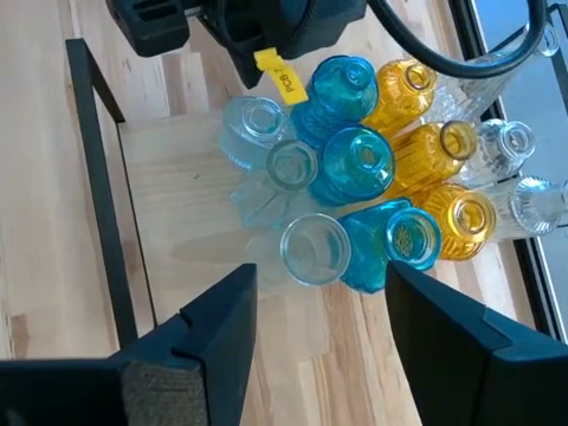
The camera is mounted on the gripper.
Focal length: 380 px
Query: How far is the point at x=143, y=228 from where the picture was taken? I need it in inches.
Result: It's about 14.2 inches away.
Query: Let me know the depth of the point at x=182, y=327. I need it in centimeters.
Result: The depth is 6.8 centimeters.
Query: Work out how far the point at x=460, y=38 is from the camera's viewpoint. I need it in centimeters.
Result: About 53.8 centimeters from the camera.
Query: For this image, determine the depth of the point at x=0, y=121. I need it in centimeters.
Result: Close to 38.8 centimeters.
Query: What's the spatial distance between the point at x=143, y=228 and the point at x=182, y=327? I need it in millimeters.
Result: Looks like 313 millimeters.
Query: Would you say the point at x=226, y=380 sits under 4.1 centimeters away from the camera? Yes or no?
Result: no
